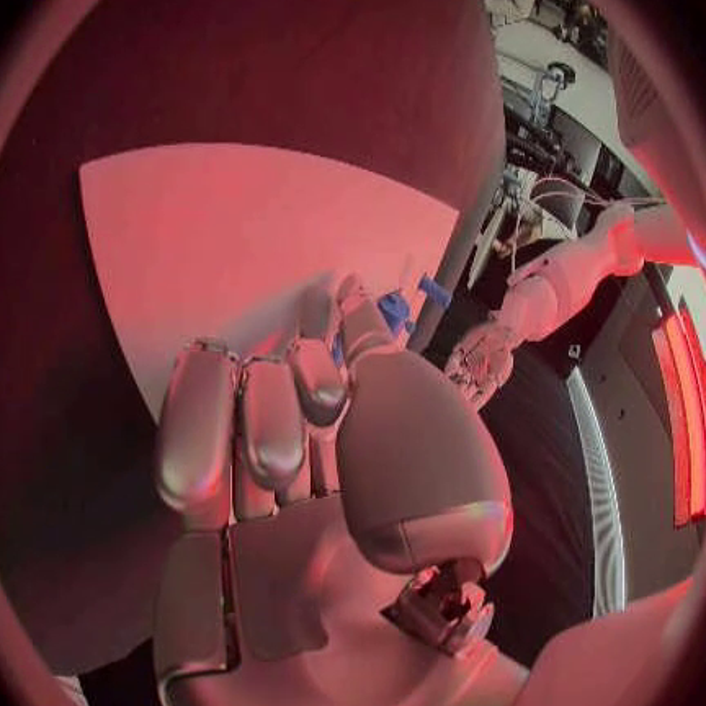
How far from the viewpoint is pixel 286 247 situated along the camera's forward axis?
0.100m

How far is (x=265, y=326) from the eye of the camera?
0.112 m

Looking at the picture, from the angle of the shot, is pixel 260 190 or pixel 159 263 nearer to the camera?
pixel 159 263

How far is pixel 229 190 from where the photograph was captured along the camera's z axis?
0.065 meters

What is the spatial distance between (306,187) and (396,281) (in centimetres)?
14.7

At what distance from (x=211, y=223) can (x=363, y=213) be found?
0.318ft

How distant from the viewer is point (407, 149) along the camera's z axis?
13.7 cm

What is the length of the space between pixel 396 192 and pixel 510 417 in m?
1.545

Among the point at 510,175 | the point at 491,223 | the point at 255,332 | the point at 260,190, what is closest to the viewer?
the point at 260,190

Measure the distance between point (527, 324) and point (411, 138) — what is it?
0.361 metres

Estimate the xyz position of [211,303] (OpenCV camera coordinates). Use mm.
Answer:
(-59, -18, 80)

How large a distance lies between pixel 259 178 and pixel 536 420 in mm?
1937

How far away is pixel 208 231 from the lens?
0.216 ft

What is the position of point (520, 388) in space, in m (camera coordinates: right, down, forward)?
(1.349, 0.209, 1.462)

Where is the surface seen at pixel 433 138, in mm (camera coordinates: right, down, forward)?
(74, -154, 155)

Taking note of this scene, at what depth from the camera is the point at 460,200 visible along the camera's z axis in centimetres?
28.7

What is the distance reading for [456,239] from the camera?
0.379 m

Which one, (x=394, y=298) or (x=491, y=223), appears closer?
(x=394, y=298)

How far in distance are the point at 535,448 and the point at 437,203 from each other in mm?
1578

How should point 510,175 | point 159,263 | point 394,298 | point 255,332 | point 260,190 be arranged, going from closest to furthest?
point 159,263
point 260,190
point 255,332
point 394,298
point 510,175

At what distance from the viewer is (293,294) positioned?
0.119m

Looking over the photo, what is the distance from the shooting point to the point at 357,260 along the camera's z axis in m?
0.153
